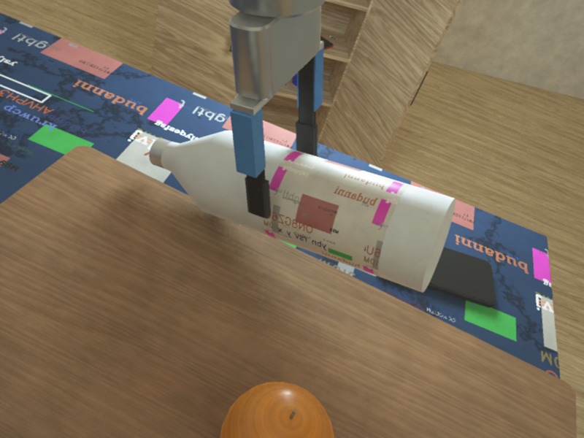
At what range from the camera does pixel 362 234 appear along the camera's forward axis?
1.567ft

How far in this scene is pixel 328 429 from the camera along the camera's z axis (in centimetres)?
39.6

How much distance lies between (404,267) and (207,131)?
34.2 centimetres

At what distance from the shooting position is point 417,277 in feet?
1.541

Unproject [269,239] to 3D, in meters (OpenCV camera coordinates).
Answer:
(-0.024, 0.022, 0.600)

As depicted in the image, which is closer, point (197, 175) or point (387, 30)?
point (197, 175)

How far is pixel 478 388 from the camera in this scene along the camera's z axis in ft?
1.765

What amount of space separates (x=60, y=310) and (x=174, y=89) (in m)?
0.370

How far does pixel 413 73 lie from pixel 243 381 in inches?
53.16

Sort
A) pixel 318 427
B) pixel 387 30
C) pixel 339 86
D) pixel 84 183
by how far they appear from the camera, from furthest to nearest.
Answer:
pixel 339 86, pixel 387 30, pixel 84 183, pixel 318 427

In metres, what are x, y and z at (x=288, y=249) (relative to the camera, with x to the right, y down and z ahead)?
(-0.004, 0.032, 0.598)

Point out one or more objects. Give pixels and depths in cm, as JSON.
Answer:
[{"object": "bottle", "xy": [320, 206], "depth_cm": 49.1}]

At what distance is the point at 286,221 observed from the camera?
1.666ft

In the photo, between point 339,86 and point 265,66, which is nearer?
point 265,66

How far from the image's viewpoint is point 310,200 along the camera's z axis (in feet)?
1.622

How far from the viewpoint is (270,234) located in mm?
535

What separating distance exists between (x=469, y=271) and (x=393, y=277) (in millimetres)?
192

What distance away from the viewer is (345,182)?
494 millimetres
